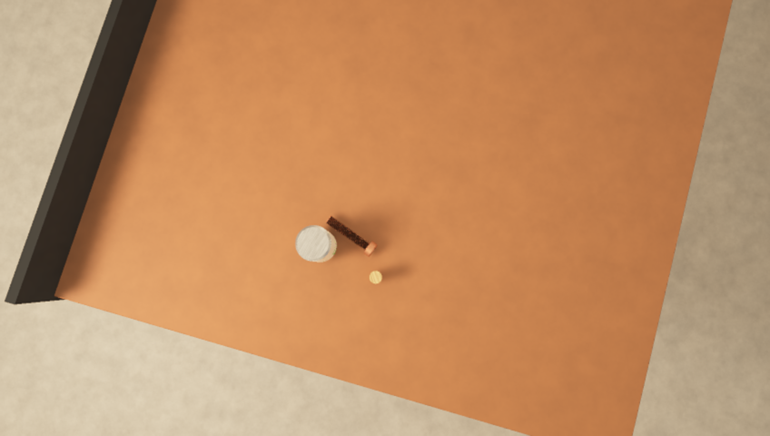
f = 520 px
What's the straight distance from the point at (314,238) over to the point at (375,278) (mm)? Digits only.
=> 147
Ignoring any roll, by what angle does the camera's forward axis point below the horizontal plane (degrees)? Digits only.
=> 84
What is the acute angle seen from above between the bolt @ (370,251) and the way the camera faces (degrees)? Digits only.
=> 59
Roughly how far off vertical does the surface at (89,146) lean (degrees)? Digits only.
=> 0
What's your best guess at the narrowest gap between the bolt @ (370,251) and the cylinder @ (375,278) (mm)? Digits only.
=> 31
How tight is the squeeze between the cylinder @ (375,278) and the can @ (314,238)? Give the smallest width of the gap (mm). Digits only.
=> 85
